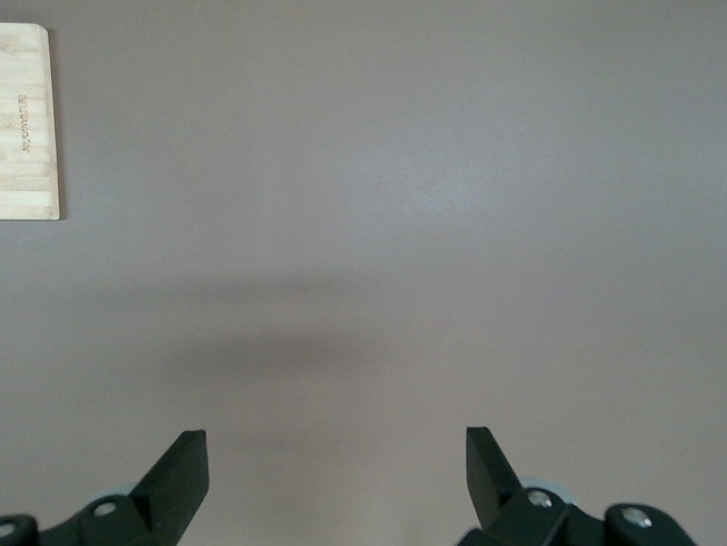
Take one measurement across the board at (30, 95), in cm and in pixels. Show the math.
Physical size ≈ 23.8 cm
Edges: (30, 24), (30, 218)
Size in the image = 218 - 24 = 194 px
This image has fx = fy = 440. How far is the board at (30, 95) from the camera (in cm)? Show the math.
Distance from the camera = focal length × physical size / size in the image = 440 × 23.8 / 194 = 54.0 cm
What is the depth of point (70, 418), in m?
0.607
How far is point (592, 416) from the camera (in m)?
0.616
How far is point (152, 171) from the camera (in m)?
0.572
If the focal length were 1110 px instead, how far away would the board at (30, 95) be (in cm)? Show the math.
Distance from the camera = focal length × physical size / size in the image = 1110 × 23.8 / 194 = 136.2 cm
